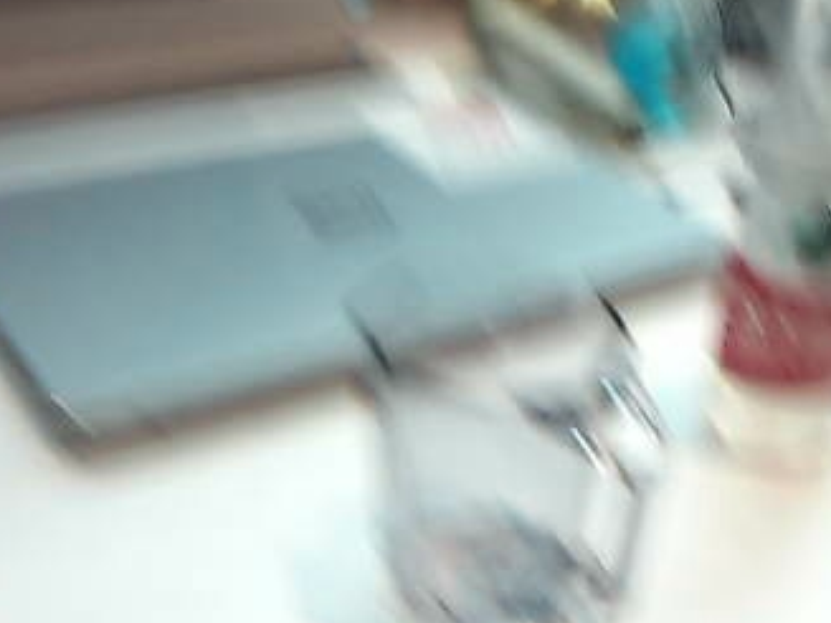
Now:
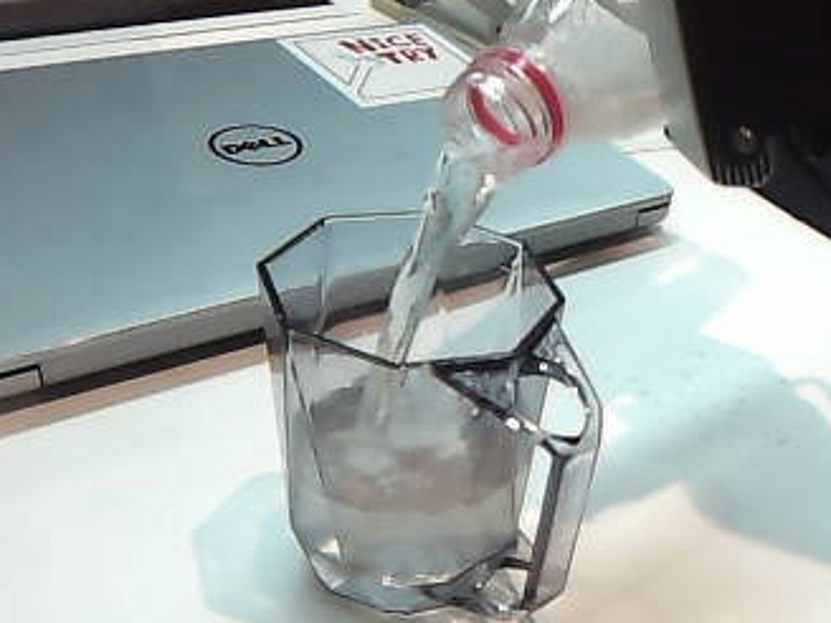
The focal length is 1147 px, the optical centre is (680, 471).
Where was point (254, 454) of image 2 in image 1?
[346, 491]
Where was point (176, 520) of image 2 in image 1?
[277, 552]
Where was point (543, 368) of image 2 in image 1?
[619, 404]
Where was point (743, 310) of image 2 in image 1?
hidden
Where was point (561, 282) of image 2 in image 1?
[627, 324]
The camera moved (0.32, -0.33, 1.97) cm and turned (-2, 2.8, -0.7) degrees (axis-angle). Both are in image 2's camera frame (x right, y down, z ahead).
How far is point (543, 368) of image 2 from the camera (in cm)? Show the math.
Match in image 1: (619, 404)
Lens distortion: small
Corrected for the turn = (619, 404) rotated by (2, -2.8, 0.7) degrees = (563, 362)
Disparity in x = 563 - 543 = 20 px
Pixels from centre = 563 - 680 = -117 px
Depth = (focal length * move right - pixels from centre * move ahead) / disparity = (1147 * 0.32 - (-117) * 1.97) / 20 = (367.04 - (-230.49)) / 20 = 597.53 / 20 = 29.9 cm
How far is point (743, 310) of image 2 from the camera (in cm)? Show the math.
Match in image 1: hidden, so can't triangulate
Depth ≈ 53.1 cm
